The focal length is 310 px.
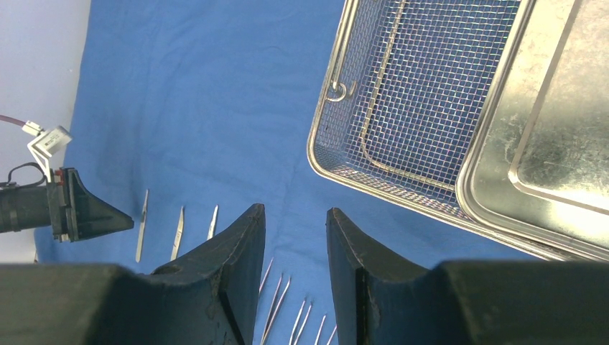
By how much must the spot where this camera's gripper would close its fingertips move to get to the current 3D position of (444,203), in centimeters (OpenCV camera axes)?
(12.7, 0.5, 11.8)

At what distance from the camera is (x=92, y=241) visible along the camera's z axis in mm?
595

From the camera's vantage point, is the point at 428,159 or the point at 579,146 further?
the point at 428,159

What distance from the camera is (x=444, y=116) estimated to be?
0.28 m

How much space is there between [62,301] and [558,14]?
1.085ft

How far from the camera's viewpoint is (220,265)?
7.7 cm

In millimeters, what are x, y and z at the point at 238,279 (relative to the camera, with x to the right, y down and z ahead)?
(-17, 28, 83)

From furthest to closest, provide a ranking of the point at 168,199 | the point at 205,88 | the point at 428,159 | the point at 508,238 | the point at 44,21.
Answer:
the point at 44,21
the point at 168,199
the point at 205,88
the point at 428,159
the point at 508,238

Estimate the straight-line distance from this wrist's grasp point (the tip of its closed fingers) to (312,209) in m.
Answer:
0.20

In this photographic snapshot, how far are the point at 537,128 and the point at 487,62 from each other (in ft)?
0.22

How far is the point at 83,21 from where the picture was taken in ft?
2.14

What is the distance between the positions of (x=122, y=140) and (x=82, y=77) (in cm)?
20.5

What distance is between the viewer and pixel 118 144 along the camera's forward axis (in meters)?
0.55

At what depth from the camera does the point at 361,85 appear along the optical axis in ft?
1.01

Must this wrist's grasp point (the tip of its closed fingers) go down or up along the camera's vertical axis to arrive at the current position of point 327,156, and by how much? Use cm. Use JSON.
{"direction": "up", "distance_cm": 3.7}

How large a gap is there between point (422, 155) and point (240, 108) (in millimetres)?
233

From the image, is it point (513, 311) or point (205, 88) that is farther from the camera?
point (205, 88)

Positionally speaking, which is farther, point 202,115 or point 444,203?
point 202,115

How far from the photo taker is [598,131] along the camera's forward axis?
0.733 ft

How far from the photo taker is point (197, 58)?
1.460 feet

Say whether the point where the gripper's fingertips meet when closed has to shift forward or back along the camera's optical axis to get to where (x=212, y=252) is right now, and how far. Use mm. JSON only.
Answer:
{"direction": "back", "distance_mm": 61}

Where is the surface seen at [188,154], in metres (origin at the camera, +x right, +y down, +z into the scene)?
(-0.164, -0.032, 0.454)

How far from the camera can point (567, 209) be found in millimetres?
232

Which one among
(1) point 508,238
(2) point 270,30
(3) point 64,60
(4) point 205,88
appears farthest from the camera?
(3) point 64,60

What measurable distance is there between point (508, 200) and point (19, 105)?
835 mm

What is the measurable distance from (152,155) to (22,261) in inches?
20.25

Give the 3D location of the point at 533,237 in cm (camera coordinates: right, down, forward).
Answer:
(15.7, 4.1, 20.7)
